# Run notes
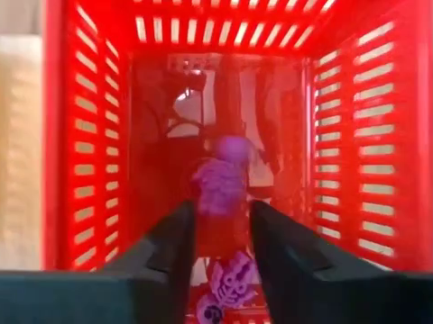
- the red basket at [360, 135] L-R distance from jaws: right 5.2 centimetres
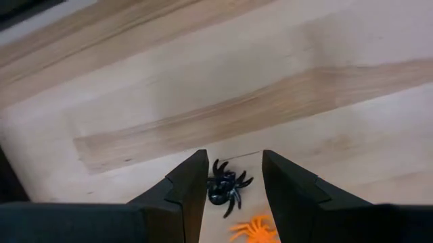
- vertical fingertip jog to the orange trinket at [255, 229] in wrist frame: down 4.5 centimetres
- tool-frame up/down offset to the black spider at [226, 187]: down 1.9 centimetres
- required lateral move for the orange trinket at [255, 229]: right
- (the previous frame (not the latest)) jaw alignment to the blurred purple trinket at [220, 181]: left 0.1 centimetres, up 0.2 centimetres
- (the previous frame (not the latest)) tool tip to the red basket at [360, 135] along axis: 1.3 centimetres
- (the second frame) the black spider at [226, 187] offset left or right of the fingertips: left 0.6 centimetres
